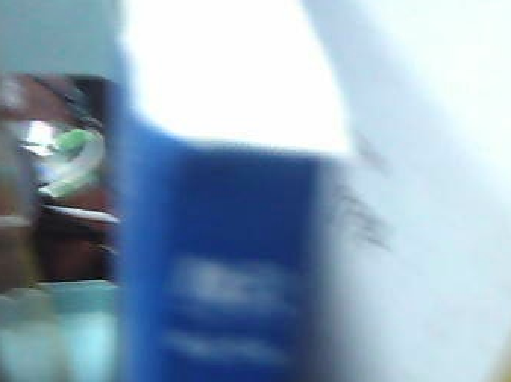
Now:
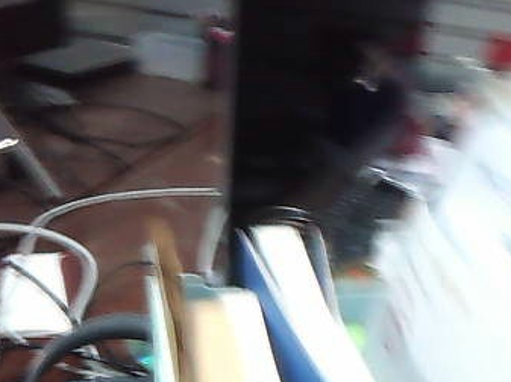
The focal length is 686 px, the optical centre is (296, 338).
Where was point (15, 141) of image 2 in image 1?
out of view
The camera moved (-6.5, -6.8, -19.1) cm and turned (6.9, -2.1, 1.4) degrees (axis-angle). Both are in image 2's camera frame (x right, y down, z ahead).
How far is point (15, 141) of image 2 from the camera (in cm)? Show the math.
Same point in image 1: out of view, so can't triangulate
Estimated depth ≈ 91.7 cm
